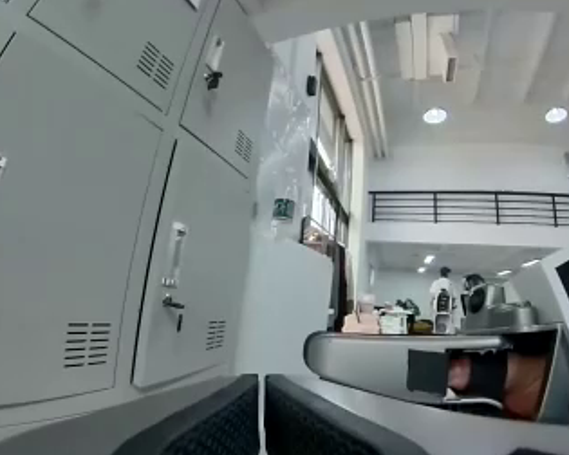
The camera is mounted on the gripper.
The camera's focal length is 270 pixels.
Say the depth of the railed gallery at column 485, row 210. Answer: About 547.7 centimetres.
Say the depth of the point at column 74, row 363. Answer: About 26.4 centimetres.
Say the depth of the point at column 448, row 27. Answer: About 372.7 centimetres.
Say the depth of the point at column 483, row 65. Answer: About 417.4 centimetres.
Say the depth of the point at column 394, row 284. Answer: About 563.9 centimetres.
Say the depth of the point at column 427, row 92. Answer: About 509.3 centimetres.
